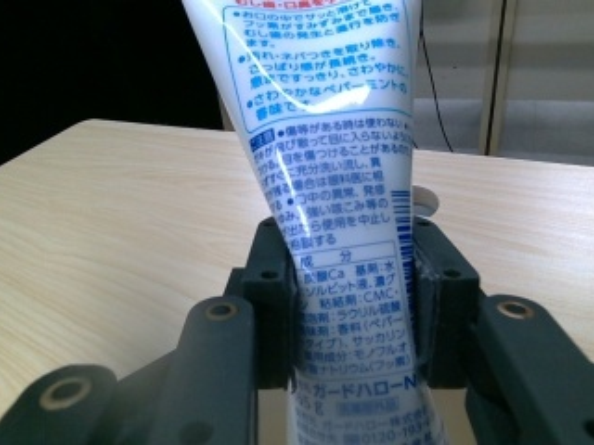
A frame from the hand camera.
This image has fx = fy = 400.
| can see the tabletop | Yes. |
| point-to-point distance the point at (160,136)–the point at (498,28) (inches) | 41 |
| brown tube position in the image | Not in frame. |
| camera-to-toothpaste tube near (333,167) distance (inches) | 3 |
